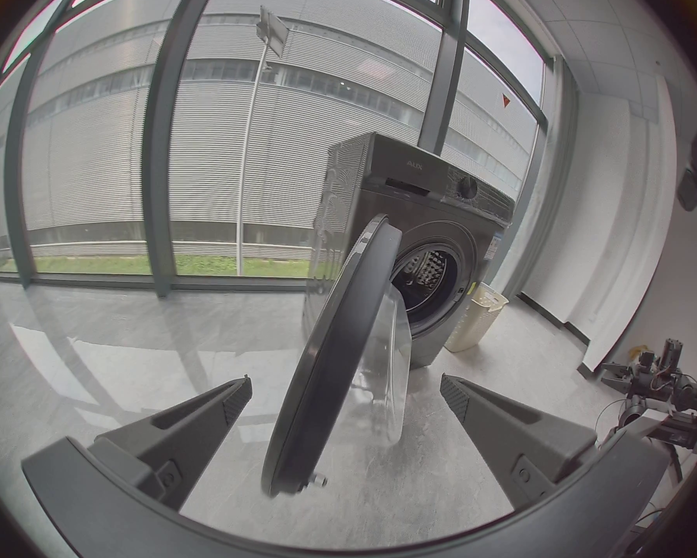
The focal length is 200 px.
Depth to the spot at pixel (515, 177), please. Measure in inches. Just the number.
58.6
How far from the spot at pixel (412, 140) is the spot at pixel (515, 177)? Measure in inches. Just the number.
50.6
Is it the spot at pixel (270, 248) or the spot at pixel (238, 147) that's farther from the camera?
spot at pixel (270, 248)
